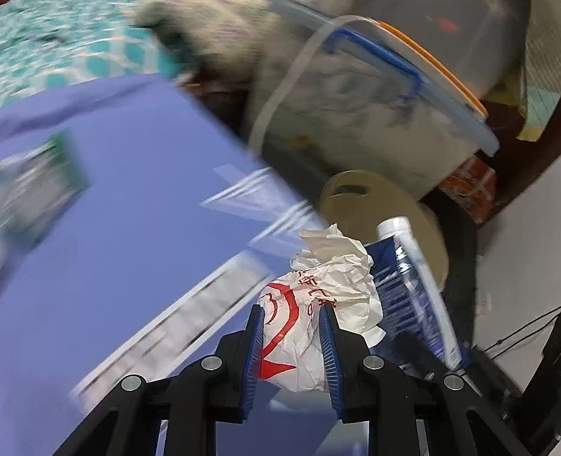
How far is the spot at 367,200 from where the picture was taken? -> Roughly 43.3 cm from the viewpoint.
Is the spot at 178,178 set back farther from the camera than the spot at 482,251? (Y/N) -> N
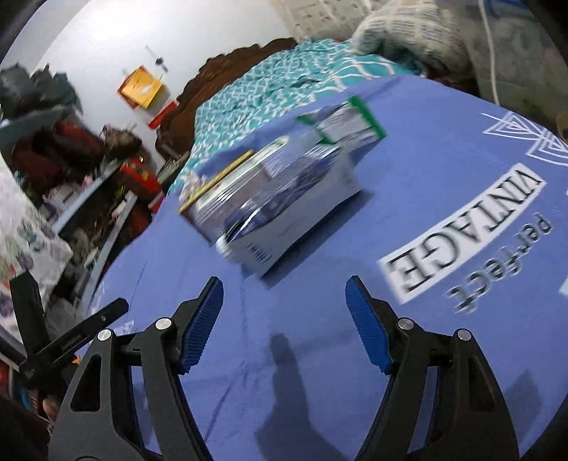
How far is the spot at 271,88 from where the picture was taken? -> Roughly 113.4 cm from the viewpoint.
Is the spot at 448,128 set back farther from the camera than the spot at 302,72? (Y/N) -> N
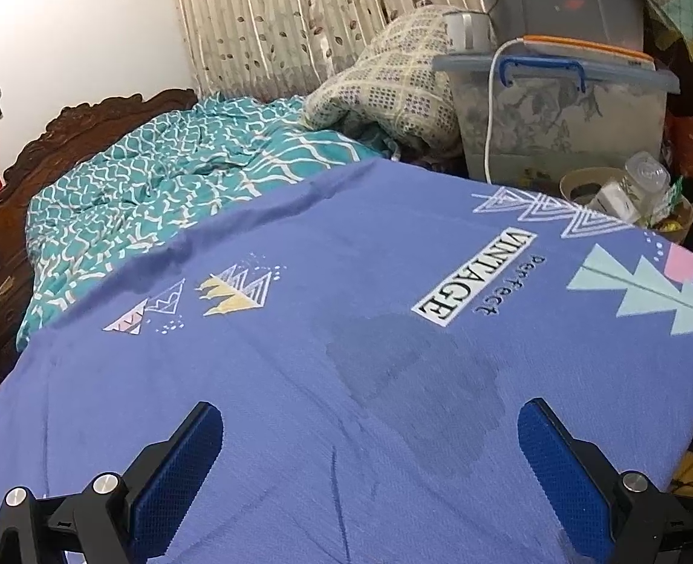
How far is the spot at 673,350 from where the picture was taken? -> Roughly 19.5 cm from the viewpoint.
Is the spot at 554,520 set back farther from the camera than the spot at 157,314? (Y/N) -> N
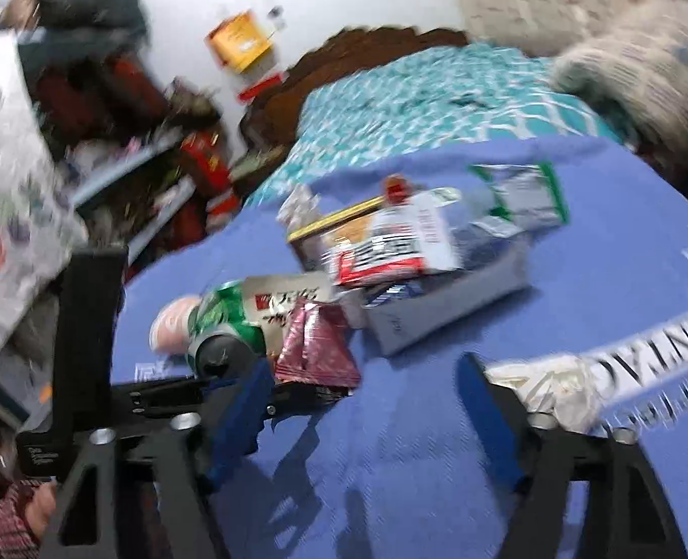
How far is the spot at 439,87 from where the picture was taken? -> Roughly 118.1 cm from the viewpoint.
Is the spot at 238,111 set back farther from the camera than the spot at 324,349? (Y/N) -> Y
